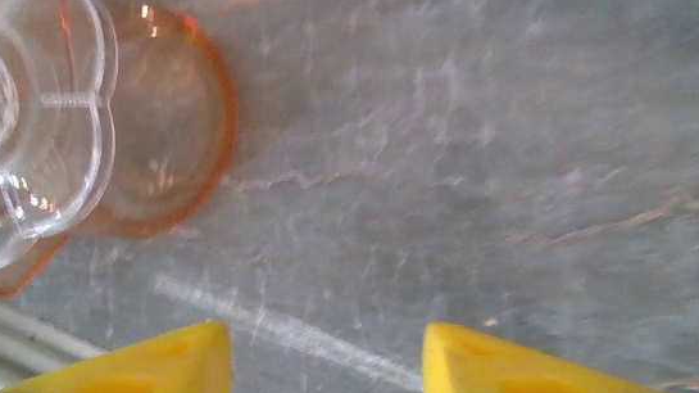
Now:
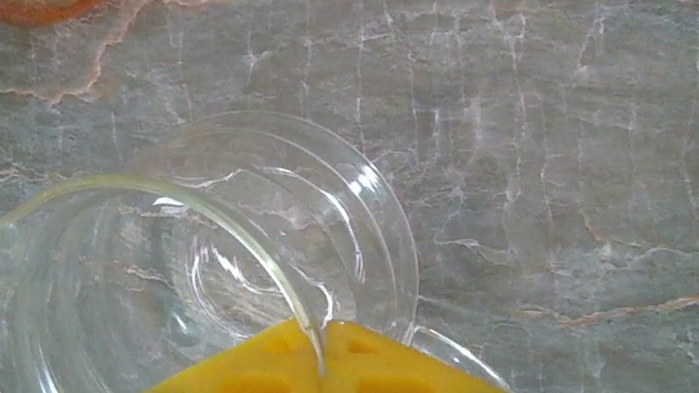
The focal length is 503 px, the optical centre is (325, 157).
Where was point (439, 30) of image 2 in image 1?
[414, 7]
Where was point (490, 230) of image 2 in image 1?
[472, 168]
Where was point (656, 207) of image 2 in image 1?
[613, 133]
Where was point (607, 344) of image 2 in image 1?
[587, 260]
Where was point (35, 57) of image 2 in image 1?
hidden
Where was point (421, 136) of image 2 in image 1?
[407, 95]
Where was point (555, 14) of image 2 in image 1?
out of view
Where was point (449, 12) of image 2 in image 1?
out of view
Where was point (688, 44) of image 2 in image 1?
out of view
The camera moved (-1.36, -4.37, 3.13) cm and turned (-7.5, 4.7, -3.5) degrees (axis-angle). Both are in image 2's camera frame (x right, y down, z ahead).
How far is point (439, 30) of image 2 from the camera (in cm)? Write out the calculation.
In image 1: (414, 7)
Lens distortion: small
Without the rotation = (414, 7) rotated by (7.5, -4.7, 3.5) degrees = (387, -61)
Disparity in y = -61 - 30 = -91 px
Pixels from centre = -61 - 157 = -218 px
Depth = (focal length · move down - pixels from centre · move ahead) / disparity = (503 · (-4.37) - (-218) · 3.13) / (-91) = (-2198.11 - (-682.34)) / (-91) = -1515.77 / (-91) = 16.7 cm
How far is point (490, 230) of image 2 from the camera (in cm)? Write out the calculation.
In image 1: (472, 168)
Lens distortion: small
Without the rotation = (472, 168) rotated by (7.5, -4.7, 3.5) degrees = (430, 110)
Disparity in y = 110 - 230 = -120 px
Pixels from centre = 110 - 157 = -47 px
Depth = (focal length · move down - pixels from centre · move ahead) / disparity = (503 · (-4.37) - (-47) · 3.13) / (-120) = (-2198.11 - (-147.11)) / (-120) = -2051 / (-120) = 17.1 cm
